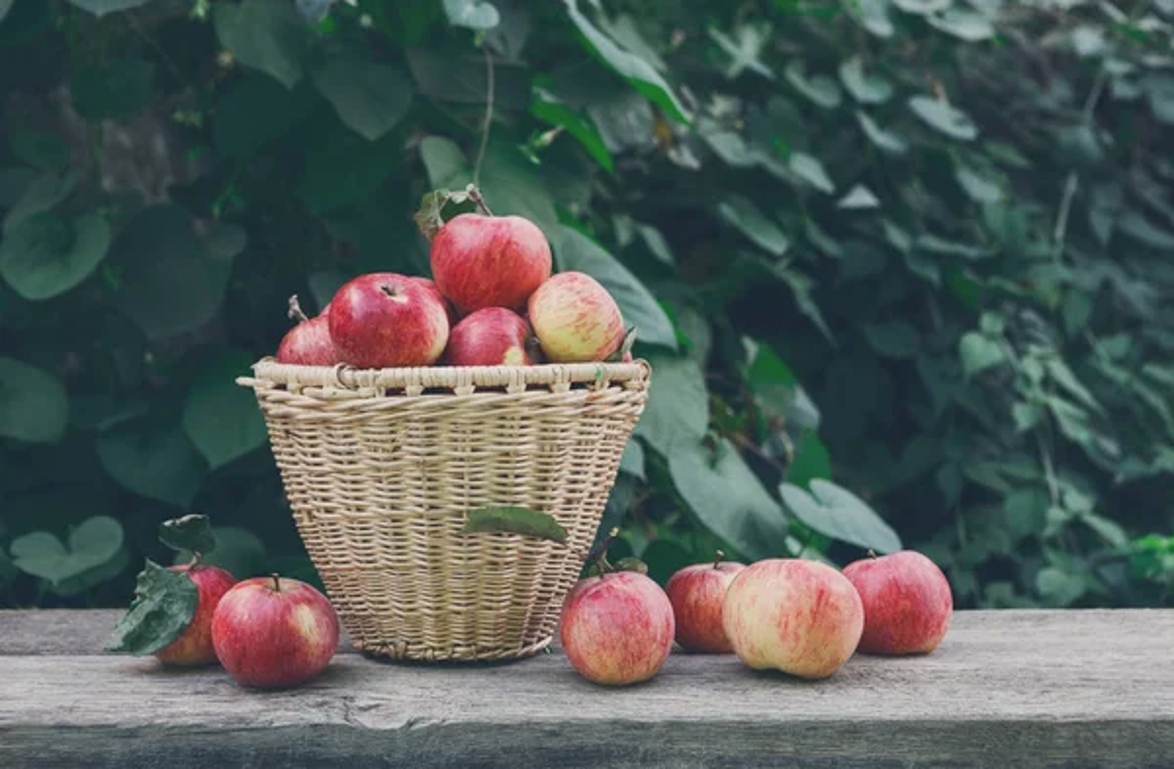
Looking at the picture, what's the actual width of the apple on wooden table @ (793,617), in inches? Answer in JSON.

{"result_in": 3.3}

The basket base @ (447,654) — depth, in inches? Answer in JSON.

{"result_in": 46.7}

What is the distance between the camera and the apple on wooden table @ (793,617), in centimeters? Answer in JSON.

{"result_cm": 112.8}

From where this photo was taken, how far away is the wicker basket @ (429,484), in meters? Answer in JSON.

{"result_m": 1.130}

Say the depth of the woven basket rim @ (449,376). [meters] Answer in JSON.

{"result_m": 1.098}

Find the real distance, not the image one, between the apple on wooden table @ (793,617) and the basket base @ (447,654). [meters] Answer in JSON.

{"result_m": 0.215}

